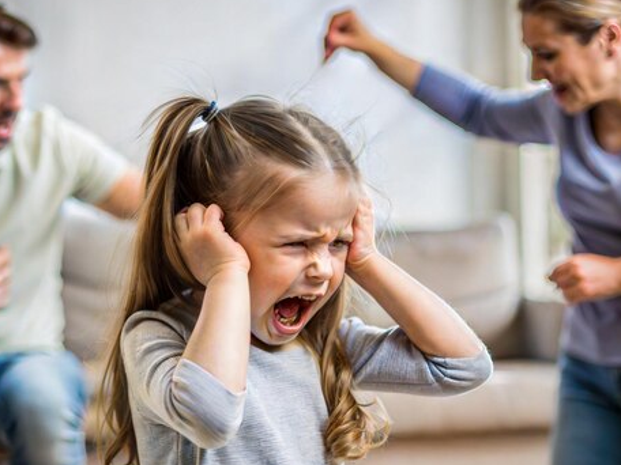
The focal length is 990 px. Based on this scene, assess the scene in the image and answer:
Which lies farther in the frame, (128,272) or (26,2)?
(26,2)

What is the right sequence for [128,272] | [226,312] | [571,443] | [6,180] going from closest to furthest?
[226,312], [128,272], [571,443], [6,180]

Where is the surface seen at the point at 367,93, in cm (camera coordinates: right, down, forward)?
(21, -53, 374)

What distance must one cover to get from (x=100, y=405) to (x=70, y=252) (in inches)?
73.5

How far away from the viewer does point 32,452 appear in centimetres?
180

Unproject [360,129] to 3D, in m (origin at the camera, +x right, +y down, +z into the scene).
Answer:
(0.06, -0.12, 1.12)

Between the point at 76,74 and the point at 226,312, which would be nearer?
the point at 226,312

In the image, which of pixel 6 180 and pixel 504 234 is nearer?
pixel 6 180

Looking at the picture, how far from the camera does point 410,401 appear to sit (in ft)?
8.32

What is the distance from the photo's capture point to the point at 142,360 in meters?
0.98

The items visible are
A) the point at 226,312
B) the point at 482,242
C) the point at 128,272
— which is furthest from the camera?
the point at 482,242

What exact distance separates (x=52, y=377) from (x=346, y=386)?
0.99m

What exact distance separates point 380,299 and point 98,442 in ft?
1.40

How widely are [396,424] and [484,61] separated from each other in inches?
71.5

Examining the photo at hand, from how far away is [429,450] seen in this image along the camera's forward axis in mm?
2626

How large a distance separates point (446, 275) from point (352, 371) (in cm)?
212

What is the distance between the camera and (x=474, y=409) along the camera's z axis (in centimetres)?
258

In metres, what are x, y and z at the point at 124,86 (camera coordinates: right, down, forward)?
(-0.66, -0.52, 3.51)

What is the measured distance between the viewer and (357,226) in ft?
3.46

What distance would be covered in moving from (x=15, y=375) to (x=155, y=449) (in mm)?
937

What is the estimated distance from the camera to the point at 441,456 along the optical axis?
2634 millimetres

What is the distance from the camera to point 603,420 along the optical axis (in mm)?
1418

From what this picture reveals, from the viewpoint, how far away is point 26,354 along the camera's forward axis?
6.51ft
